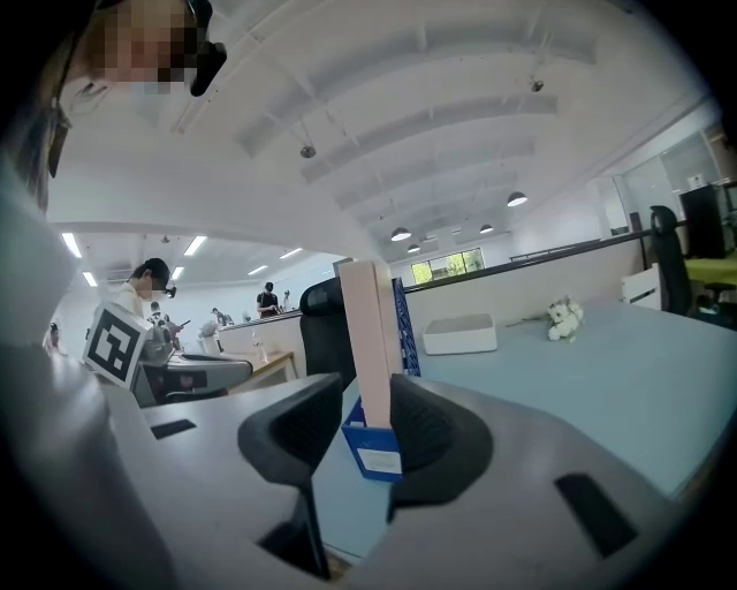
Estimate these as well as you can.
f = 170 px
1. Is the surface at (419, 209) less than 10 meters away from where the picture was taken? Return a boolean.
true
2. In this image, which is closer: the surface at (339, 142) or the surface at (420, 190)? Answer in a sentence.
The surface at (339, 142) is closer.
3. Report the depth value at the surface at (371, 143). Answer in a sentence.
The surface at (371, 143) sits about 2.52 meters away.
